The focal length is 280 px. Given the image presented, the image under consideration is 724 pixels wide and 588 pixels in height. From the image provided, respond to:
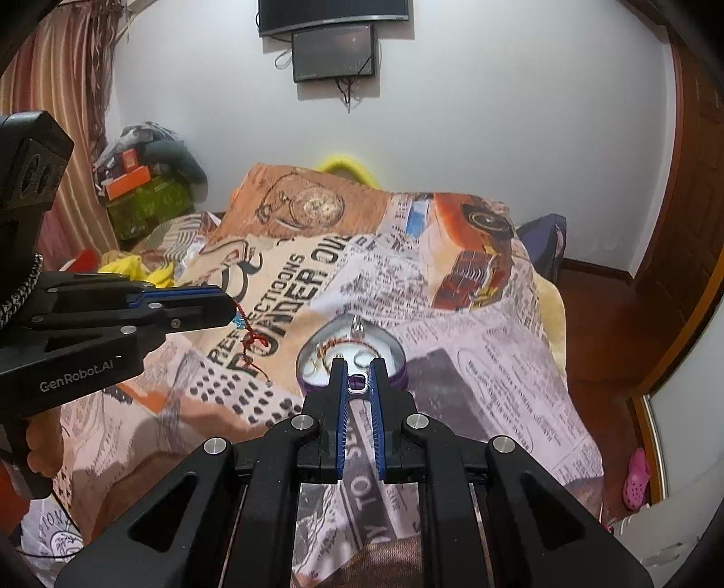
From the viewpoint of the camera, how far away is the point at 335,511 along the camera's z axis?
160mm

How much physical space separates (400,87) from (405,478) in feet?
4.681

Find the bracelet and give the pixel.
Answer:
[249,348]

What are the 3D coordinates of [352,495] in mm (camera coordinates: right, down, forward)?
(0, 145, 170)

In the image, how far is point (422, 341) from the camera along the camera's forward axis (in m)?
0.297

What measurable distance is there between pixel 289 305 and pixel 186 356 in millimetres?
142

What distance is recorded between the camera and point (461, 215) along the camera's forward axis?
2.068 feet

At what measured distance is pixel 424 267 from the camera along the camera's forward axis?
424mm

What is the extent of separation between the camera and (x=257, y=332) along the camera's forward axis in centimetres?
30.5

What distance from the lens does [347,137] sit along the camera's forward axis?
1.236 meters

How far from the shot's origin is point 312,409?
86 mm

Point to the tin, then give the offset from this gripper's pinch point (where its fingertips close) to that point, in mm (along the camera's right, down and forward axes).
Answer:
[394,351], offset (38, 12, 128)

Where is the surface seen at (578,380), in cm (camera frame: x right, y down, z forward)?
(92.3, 33.5, 83.3)

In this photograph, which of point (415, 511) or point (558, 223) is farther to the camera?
point (558, 223)

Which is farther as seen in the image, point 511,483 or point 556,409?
point 556,409

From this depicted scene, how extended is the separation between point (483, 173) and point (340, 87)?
82.8 cm

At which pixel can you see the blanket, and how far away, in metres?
(475, 353), 0.274 metres

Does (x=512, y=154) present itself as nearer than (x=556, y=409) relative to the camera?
No

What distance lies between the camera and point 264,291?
0.373 metres

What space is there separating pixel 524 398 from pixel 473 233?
45.5 cm
